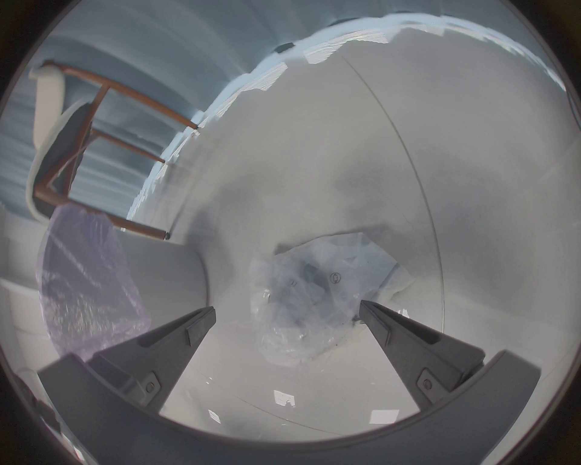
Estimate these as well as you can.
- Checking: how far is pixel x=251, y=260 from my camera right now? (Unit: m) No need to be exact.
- The camera is 0.21 m from pixel x=251, y=260.
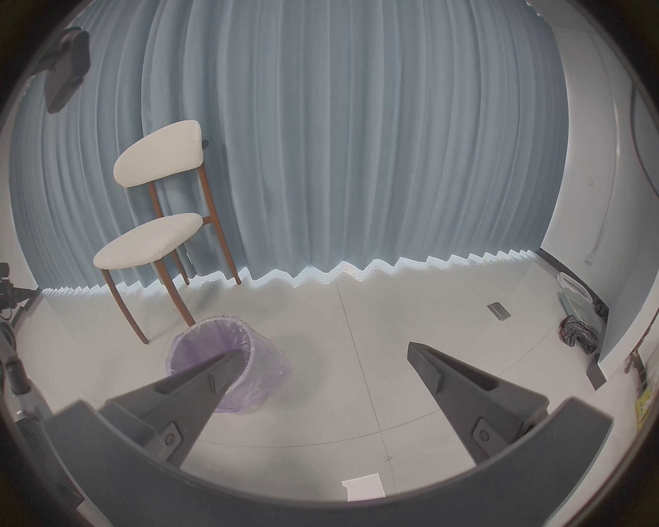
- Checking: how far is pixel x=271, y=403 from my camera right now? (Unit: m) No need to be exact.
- The camera is 0.44 m from pixel x=271, y=403.
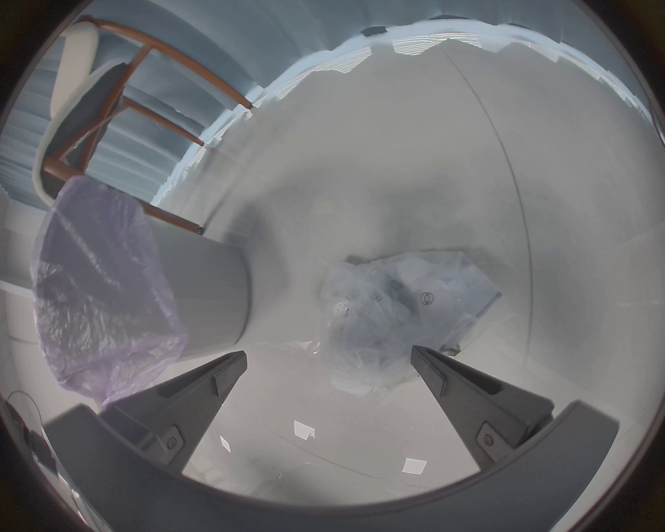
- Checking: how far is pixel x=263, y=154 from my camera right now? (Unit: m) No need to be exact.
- The camera is 0.30 m from pixel x=263, y=154.
